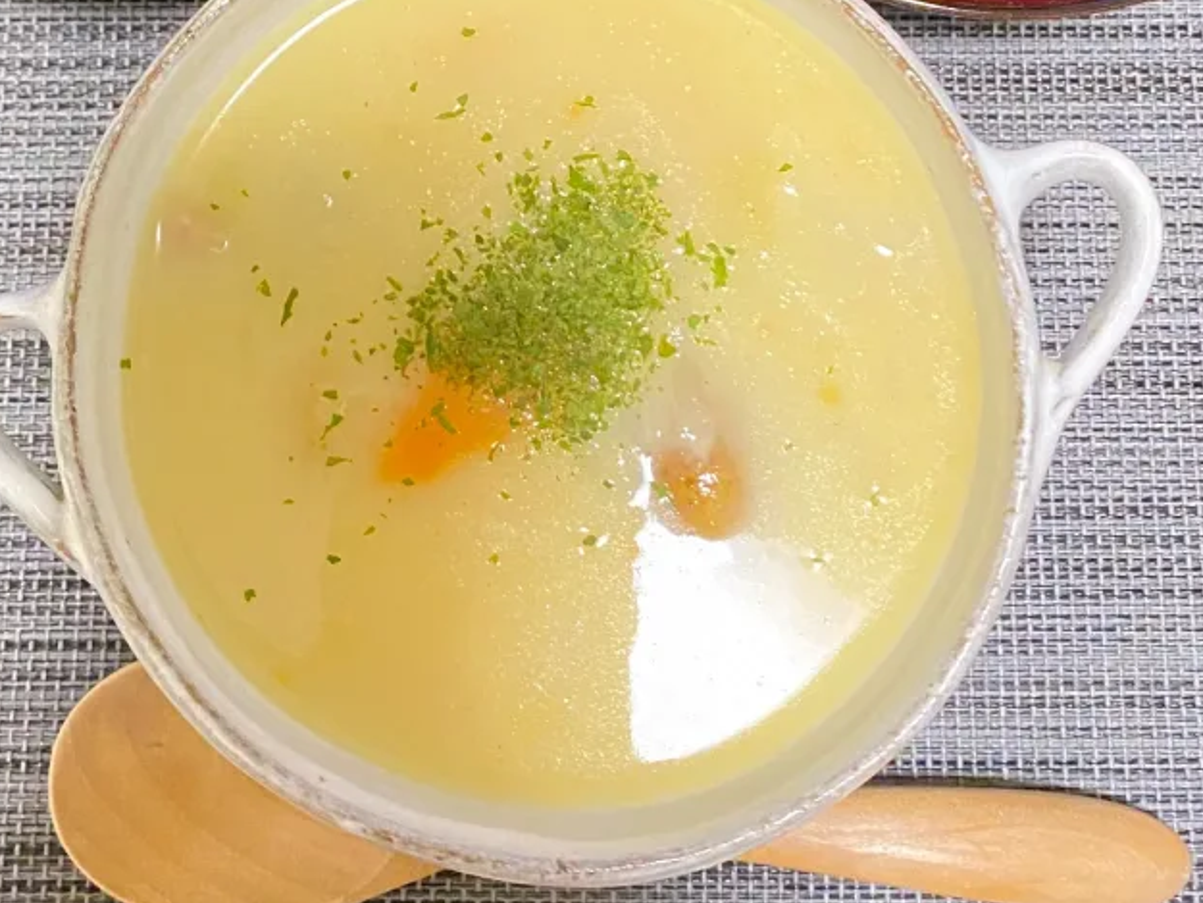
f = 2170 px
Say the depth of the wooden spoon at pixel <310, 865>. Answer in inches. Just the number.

12.5

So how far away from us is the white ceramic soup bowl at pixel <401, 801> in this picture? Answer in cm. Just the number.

28.9

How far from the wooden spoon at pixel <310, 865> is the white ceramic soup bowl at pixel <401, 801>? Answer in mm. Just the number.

37

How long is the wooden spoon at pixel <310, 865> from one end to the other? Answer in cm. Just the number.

16.8

